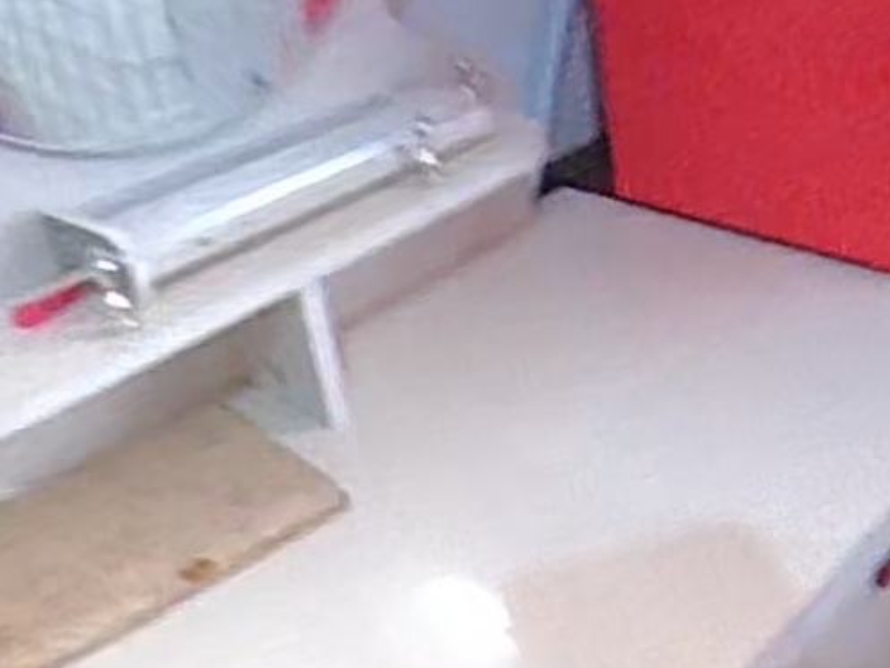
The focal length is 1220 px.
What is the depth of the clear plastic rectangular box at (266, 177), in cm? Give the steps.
Edge pixels: (61, 267), (491, 105)
Physical size ≈ 23.6 cm
Apparent size = √((491 − 61)² + (267 − 105)²) = 460 px
Depth = focal length × physical size / apparent size = 1220 × 23.6 / 460 = 62.6 cm
